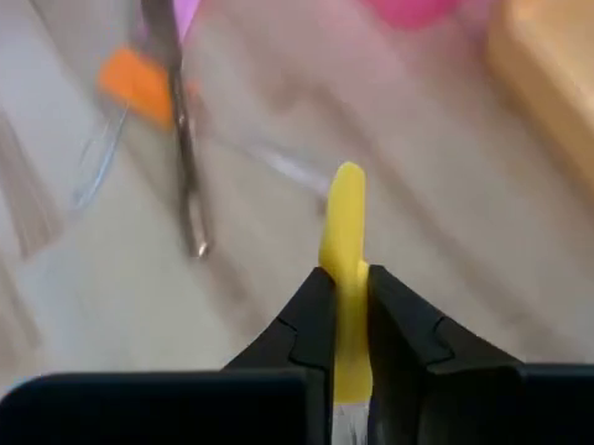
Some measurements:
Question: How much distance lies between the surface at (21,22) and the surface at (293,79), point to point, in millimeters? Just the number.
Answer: 194

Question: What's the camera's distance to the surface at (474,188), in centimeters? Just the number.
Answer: 22.2

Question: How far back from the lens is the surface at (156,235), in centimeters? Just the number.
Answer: 23.8

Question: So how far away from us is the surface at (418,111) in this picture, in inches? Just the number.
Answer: 9.3

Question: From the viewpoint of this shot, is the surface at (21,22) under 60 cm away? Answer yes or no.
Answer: yes

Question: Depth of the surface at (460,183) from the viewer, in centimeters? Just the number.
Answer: 22.4

